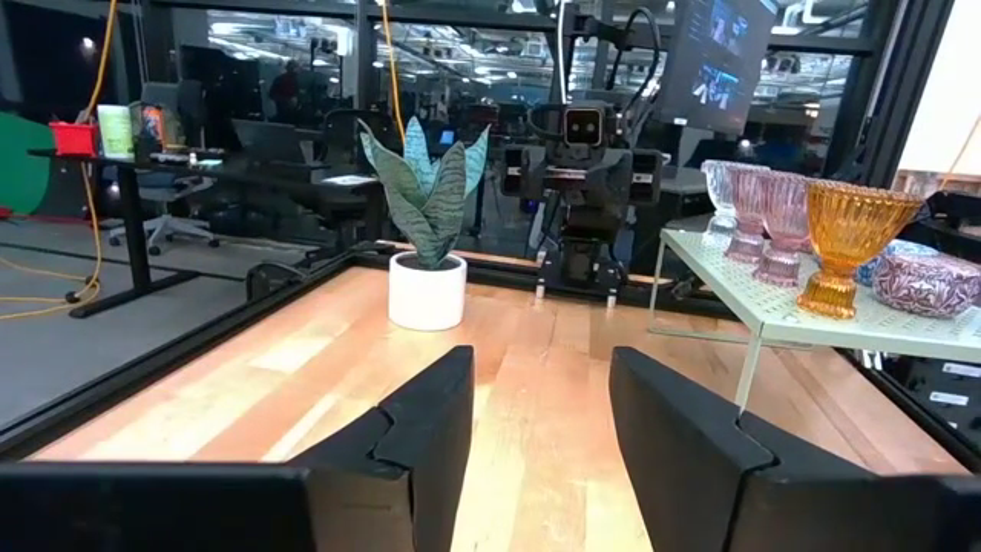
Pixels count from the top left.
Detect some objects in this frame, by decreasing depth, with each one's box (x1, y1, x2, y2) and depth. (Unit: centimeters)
office chair: [103, 80, 219, 256]; 350.5 cm
black monitor: [233, 120, 305, 164]; 224.0 cm
black desk: [28, 150, 386, 319]; 210.5 cm
red container: [49, 123, 97, 156]; 208.4 cm
black monitor: [655, 0, 777, 135]; 122.7 cm
potted snake plant: [360, 118, 489, 331]; 55.0 cm
pink glass goblet: [725, 166, 768, 264]; 46.1 cm
pink glass goblet: [753, 172, 809, 287]; 41.0 cm
purple glass bowl: [872, 253, 981, 317]; 36.3 cm
white metal shelf rack: [648, 230, 981, 409]; 34.9 cm
amber glass goblet: [797, 179, 921, 319]; 33.7 cm

